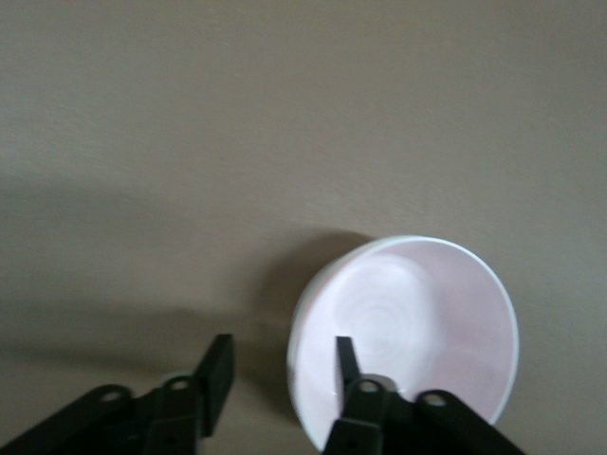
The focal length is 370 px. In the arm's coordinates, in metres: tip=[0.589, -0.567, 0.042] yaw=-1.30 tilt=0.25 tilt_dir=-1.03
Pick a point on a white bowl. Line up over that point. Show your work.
White bowl: at (424, 310)
Spot straight below the gripper: (269, 341)
Offset right in the picture: about 0.089 m
Offset up in the picture: about 0.015 m
Picture right, in the arm's axes = (cos(yaw), sin(yaw)) = (cos(-1.30), sin(-1.30)) = (0.267, -0.964)
Picture up, in the arm's axes = (-sin(yaw), cos(yaw)) = (0.964, 0.267)
Move = offset right * picture right + offset up * picture up = 0.089 * (0.267, -0.964) + 0.015 * (0.964, 0.267) = (0.038, -0.082) m
New position = tip + move = (0.589, -0.567) + (0.038, -0.082) = (0.627, -0.649) m
Distance to move = sqrt(0.038^2 + (-0.082)^2) = 0.090 m
Lined up before moving (within 0.02 m)? 0.090 >= 0.02, so no
